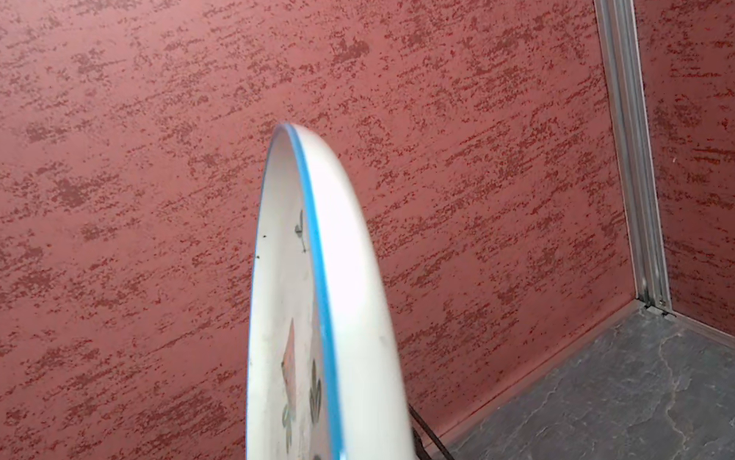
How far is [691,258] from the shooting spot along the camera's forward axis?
68.8 centimetres

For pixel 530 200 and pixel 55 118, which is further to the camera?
pixel 530 200

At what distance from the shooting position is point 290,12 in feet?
1.547

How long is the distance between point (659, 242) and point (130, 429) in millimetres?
720

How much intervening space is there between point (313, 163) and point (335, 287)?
0.103ft

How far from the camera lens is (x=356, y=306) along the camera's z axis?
78mm

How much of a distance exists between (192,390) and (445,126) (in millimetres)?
379

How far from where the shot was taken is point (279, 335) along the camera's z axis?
0.636 ft

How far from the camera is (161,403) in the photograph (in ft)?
1.682

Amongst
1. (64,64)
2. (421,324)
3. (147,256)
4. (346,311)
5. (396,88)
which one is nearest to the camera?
(346,311)

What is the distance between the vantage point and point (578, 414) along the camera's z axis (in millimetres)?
602

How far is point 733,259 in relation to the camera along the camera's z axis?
2.055ft

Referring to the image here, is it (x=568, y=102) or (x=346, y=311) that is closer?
(x=346, y=311)

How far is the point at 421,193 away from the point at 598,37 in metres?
0.321

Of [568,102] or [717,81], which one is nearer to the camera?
[717,81]

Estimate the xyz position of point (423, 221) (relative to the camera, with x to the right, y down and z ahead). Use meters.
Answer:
(0.067, -0.010, 0.583)

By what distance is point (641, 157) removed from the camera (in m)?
0.675

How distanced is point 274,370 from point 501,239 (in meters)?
0.488

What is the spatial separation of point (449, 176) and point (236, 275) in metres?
0.260

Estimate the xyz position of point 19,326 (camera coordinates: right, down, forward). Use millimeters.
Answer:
(-298, 77, 449)

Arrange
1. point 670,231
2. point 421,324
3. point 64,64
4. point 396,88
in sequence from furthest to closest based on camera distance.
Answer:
point 670,231 > point 421,324 > point 396,88 > point 64,64

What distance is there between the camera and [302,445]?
162 millimetres

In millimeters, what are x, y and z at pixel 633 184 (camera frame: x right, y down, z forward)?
(384, -61, 691)
